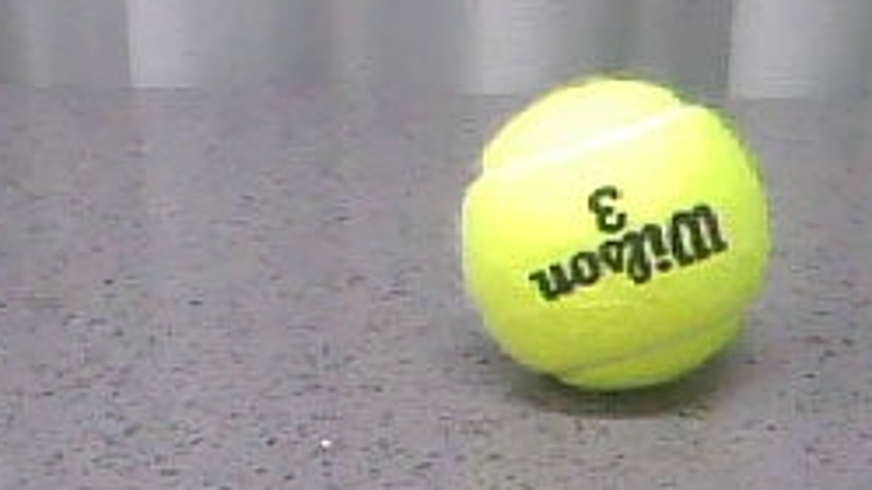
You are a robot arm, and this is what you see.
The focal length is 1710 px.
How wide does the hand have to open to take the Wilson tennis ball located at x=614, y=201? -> I'd say 0.065 meters.
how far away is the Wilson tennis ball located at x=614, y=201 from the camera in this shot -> The Wilson tennis ball located at x=614, y=201 sits about 0.351 meters away.
